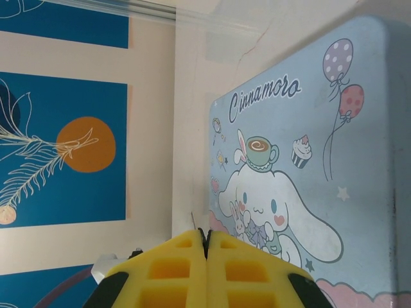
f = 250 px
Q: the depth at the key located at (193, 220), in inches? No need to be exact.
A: The key located at (193, 220) sits about 21 in away.
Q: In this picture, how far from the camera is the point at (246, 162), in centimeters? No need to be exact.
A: The camera is 18 cm from the point at (246, 162).
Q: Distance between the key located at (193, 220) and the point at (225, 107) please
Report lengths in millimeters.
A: Somewhere around 378 mm.
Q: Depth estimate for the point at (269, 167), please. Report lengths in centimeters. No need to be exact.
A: That's 15 cm.
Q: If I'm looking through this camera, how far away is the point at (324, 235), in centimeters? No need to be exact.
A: Looks like 11 cm.
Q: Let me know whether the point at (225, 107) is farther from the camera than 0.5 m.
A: no
